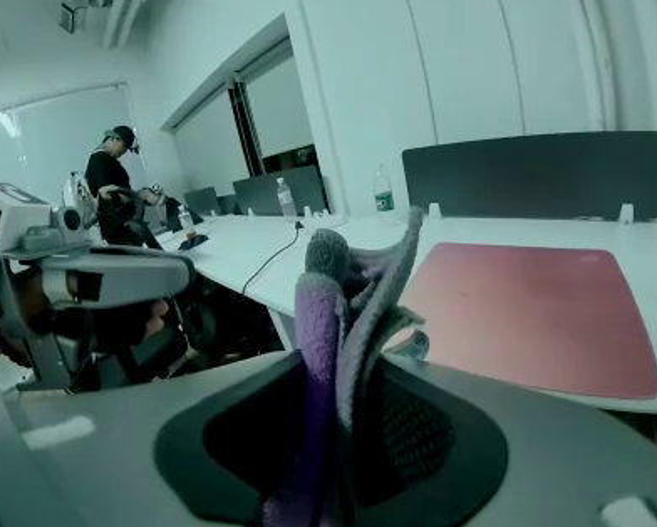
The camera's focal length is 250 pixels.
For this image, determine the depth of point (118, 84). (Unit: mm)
1821 millimeters
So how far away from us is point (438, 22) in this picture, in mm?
582 millimeters
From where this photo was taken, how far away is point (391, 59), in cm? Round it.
74 centimeters
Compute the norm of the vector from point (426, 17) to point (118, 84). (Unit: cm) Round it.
304 centimeters
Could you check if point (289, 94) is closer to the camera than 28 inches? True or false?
False
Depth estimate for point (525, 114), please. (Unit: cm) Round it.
59 centimeters
